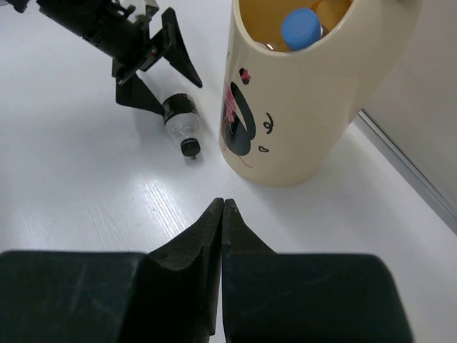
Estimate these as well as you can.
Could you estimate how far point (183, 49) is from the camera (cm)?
39.7 cm.

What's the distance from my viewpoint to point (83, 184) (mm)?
460 mm.

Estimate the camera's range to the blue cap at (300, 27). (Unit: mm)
244 mm.

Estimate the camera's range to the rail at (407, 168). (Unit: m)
0.530 m.

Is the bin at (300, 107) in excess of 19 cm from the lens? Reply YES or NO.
YES.

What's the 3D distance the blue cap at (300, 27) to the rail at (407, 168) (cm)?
41.3 cm.

